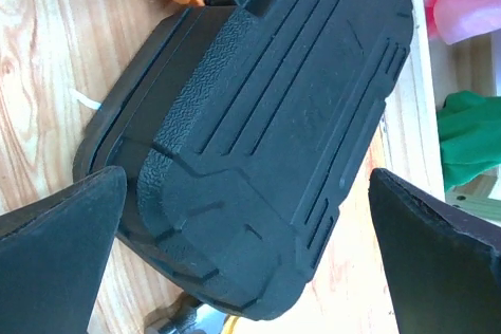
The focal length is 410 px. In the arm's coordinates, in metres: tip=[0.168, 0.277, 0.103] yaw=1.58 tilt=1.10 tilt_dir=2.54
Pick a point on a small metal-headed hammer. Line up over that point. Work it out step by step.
Small metal-headed hammer: at (197, 317)
Going straight down, the gripper lands at: (202, 170)
Offset right in the image ≈ 0.039 m
Offset up in the image ≈ -0.095 m
Image right, in the arm's axes = (cos(yaw), sin(yaw)) = (cos(1.58), sin(1.58)) = (-0.009, 1.000)
Image up, in the arm's axes = (-sin(yaw), cos(yaw)) = (-1.000, -0.009)
Move = offset right * image right + offset up * image up = 0.039 * (-0.009, 1.000) + (-0.095) * (-1.000, -0.009) = (0.095, 0.040) m
New position = tip + move = (0.168, 0.277) + (0.095, 0.040) = (0.263, 0.317) m
Length of the move = sqrt(0.095^2 + 0.040^2) = 0.103 m
Lined up before moving (within 0.02 m)? 0.103 >= 0.02, so no
